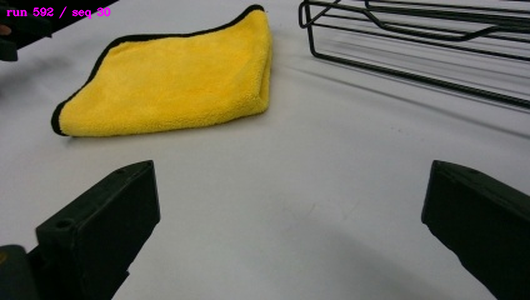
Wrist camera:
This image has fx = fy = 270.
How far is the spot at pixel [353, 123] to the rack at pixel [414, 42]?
116 millimeters
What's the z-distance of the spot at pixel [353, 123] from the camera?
197 millimeters
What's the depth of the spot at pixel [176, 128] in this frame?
232 millimeters
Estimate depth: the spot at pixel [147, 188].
84 millimeters
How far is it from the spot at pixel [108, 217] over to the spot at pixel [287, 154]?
138 millimeters
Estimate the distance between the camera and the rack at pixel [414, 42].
245 millimeters
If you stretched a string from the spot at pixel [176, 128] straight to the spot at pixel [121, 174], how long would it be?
159 millimeters
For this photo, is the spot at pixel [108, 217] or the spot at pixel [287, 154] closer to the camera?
the spot at pixel [108, 217]
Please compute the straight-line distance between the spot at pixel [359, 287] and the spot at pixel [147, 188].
106 millimeters
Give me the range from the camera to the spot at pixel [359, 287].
127 millimeters
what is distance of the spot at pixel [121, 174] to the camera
79 millimeters
